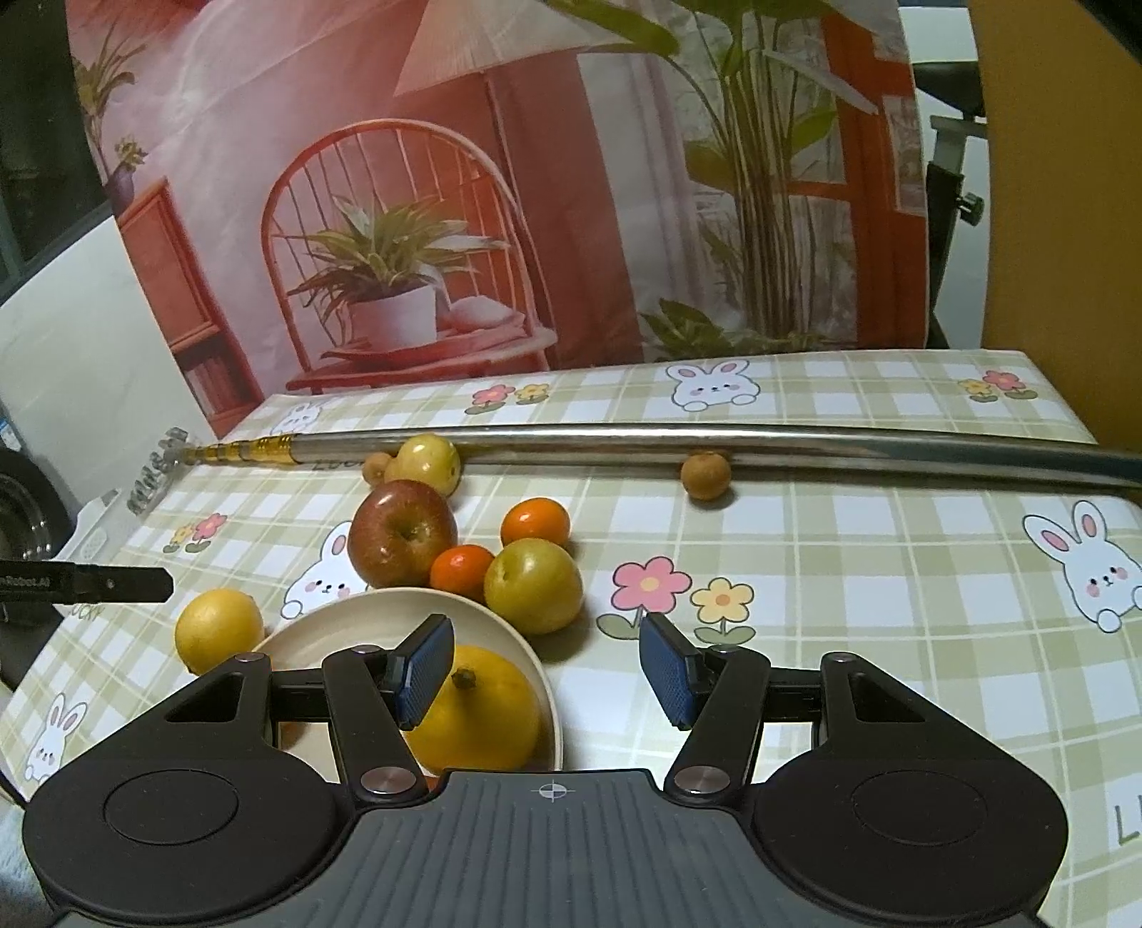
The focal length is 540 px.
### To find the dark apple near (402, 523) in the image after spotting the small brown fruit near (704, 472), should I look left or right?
left

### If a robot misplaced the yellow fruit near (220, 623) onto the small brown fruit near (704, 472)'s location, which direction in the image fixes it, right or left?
left

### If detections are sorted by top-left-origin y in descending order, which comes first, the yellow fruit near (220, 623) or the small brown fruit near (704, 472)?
the yellow fruit

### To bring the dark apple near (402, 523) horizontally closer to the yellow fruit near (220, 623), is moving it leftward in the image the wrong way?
no

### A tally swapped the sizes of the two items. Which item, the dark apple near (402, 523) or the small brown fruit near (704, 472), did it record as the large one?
the small brown fruit

